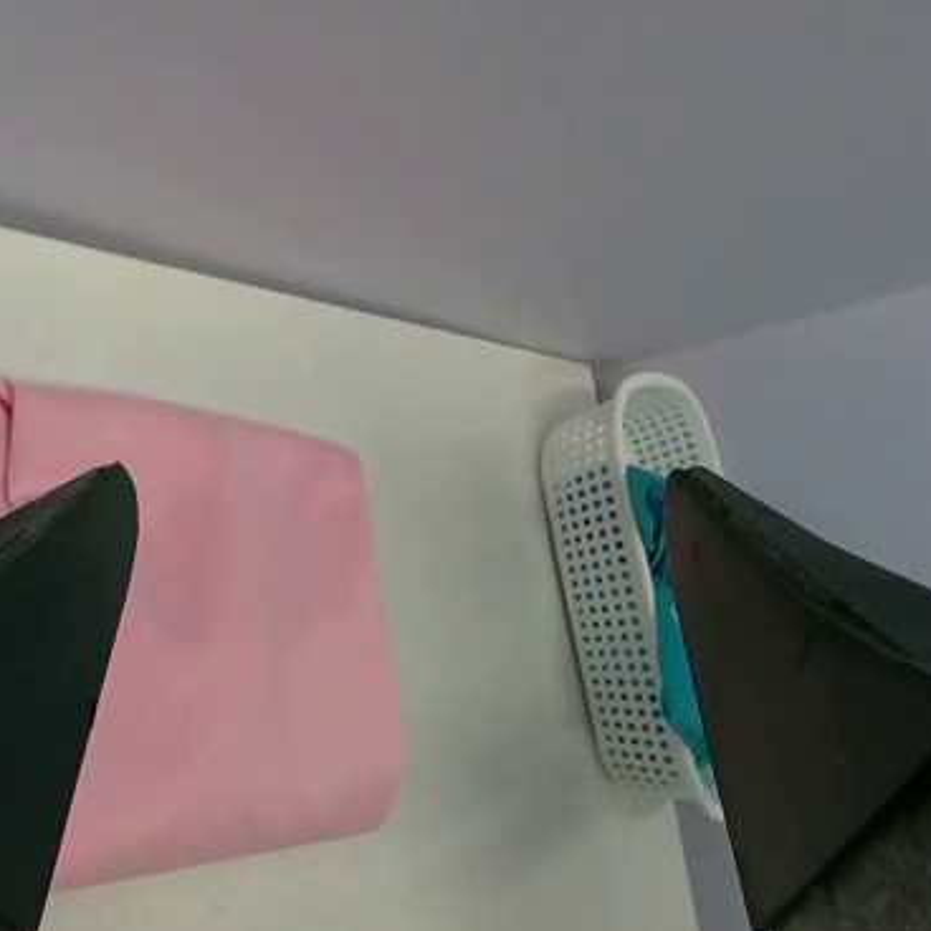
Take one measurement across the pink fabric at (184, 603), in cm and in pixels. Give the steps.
Actual span ≈ 21.2 cm
Edge pixels: (146, 400), (232, 855)
Span in the image = √((232 - 146)² + (855 - 400)²) = 463 px
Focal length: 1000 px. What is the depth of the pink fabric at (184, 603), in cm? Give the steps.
Distance from the camera = focal length · actual span / span in the image = 1000 · 21.2 / 463 = 45.8 cm
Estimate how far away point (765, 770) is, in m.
0.104
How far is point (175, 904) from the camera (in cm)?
43.9
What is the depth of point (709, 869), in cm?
92.1
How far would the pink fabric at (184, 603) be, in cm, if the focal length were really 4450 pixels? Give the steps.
Distance from the camera = focal length · actual span / span in the image = 4450 · 21.2 / 463 = 203.8 cm
